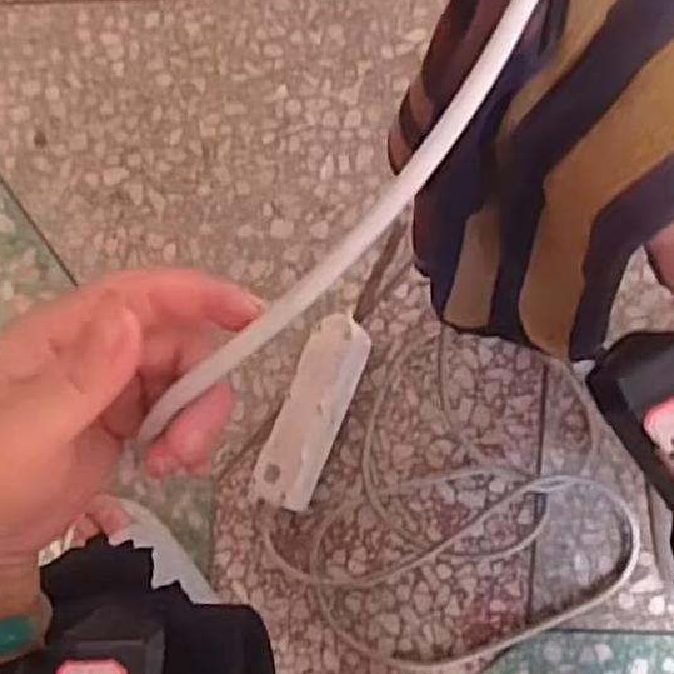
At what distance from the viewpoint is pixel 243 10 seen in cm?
85.9

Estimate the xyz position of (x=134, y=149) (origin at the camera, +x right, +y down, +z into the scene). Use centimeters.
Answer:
(-19.3, -17.4, 85.6)

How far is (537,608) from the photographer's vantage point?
28.74 inches

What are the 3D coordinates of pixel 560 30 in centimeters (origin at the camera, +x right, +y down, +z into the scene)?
(7.2, -9.7, 30.0)

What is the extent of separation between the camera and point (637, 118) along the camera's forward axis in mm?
285

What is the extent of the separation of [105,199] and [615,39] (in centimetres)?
63.4

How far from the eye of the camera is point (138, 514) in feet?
2.508

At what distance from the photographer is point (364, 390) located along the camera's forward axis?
2.554ft

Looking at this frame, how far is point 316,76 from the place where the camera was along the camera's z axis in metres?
0.839

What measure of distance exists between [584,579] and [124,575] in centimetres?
37.6

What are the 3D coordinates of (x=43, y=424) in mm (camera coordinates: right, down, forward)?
(-85, 26, 251)

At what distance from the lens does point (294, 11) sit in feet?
2.799

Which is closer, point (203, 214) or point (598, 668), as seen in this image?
point (598, 668)

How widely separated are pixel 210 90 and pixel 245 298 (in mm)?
623

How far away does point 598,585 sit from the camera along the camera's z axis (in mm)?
725

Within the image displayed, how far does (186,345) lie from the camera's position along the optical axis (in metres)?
0.290

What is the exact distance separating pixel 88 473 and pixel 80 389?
0.254 feet

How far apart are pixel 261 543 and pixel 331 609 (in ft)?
0.275

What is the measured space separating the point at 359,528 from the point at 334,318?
18.3 centimetres
